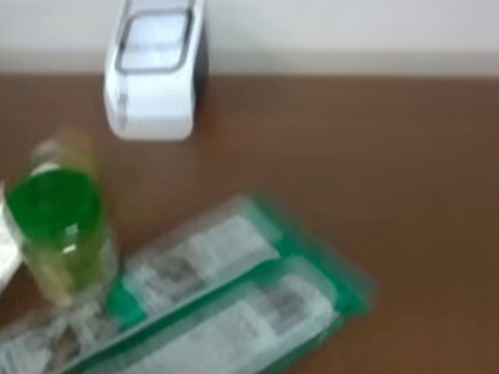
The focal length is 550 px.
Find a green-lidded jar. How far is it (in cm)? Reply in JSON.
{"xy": [54, 203], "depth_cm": 37.2}
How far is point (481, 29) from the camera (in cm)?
52.7
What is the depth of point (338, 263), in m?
0.411
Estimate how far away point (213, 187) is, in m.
0.496
